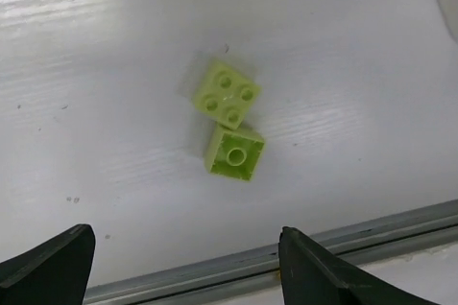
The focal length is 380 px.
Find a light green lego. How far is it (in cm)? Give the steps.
Pixel: (226, 95)
Edges: (202, 81), (248, 109)
Apparent span = √((248 - 202)² + (109 - 81)²) = 54 px
True span ≈ 3.3 cm
Distance from the camera = focal length × true span / apparent span = 380 × 3.3 / 54 = 23.2 cm
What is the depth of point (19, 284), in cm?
9.3
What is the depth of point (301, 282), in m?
0.108
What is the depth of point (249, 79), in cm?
24.8
